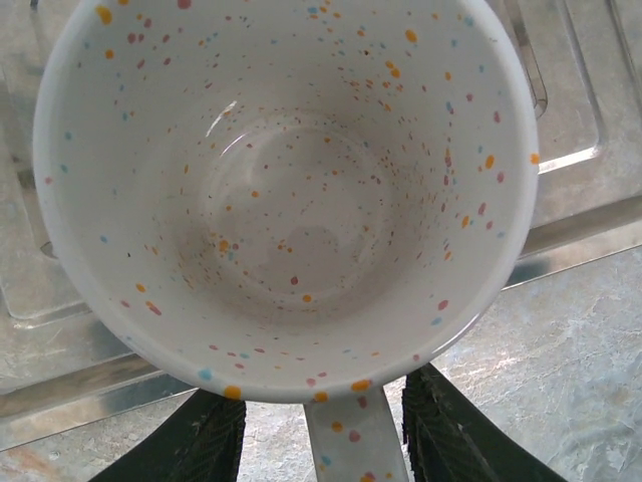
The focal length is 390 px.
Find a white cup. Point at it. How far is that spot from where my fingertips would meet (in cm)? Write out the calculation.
Where the fingertips would meet: pixel (325, 378), depth ≈ 9.6 cm
White cup: pixel (281, 181), depth ≈ 15.1 cm
Forward = object depth - fingertip depth = 15.1 - 9.6 = 5.5 cm
Right of the fingertips ≈ -1.6 cm
Down from the fingertips ≈ -5.6 cm
Distance = sqrt(forward^2 + right^2 + down^2) = sqrt(5.5^2 + (-1.6)^2 + (-5.6)^2) = 8.0 cm
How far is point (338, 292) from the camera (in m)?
0.148
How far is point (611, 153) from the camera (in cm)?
17.1
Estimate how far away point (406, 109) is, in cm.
11.5
